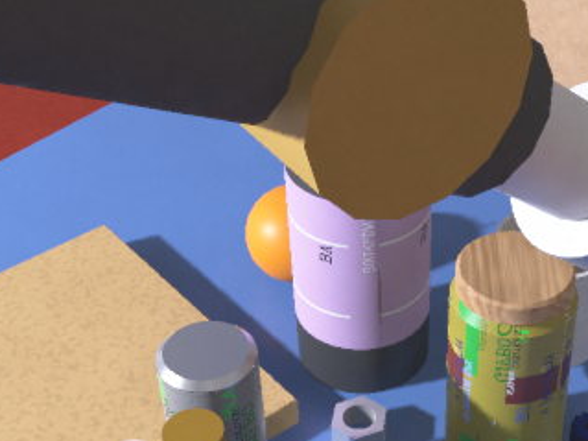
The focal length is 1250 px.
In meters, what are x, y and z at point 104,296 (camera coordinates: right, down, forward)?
(-0.129, 0.052, 0.863)

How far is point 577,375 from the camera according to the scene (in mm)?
805

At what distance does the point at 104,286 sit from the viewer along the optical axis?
2.857ft

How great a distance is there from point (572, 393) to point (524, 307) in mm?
175

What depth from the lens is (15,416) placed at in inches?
30.67

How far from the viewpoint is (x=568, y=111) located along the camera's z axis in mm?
433

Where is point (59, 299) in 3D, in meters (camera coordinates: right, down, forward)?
(-0.159, 0.054, 0.863)

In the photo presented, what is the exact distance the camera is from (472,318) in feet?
2.170

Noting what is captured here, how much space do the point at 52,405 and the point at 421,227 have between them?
25.5 cm

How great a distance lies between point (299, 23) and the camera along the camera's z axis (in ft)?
1.095

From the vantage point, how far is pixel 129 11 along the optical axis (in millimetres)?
296

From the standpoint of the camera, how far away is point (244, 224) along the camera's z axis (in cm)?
95.3

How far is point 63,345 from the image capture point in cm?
82.6

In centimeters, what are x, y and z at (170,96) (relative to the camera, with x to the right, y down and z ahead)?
(-3.2, -3.2, 32.8)
